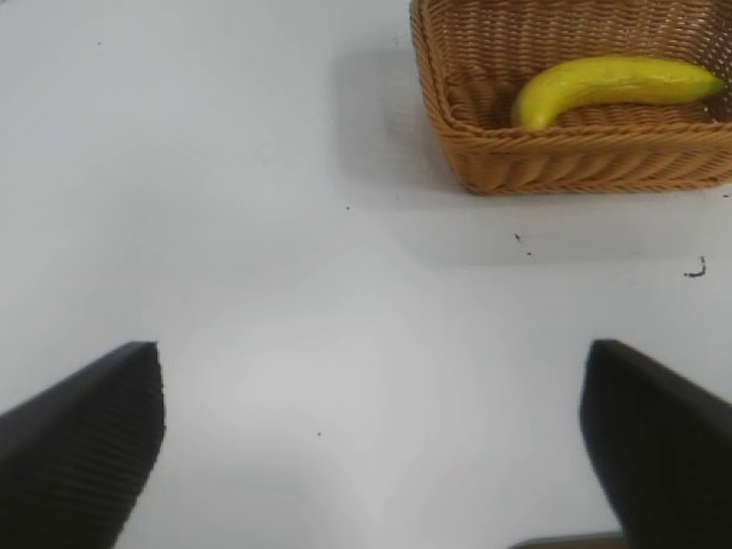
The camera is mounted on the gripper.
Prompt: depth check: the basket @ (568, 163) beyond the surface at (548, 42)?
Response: No.

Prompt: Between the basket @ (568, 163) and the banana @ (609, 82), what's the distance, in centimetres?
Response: Straight line: 11.4 centimetres.

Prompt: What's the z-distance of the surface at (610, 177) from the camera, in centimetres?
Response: About 45.6 centimetres.

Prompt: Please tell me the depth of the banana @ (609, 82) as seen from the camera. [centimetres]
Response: The depth is 49.4 centimetres.

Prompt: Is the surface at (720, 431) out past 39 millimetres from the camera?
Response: Yes.

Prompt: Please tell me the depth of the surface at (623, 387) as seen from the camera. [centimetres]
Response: 10.6 centimetres or so.

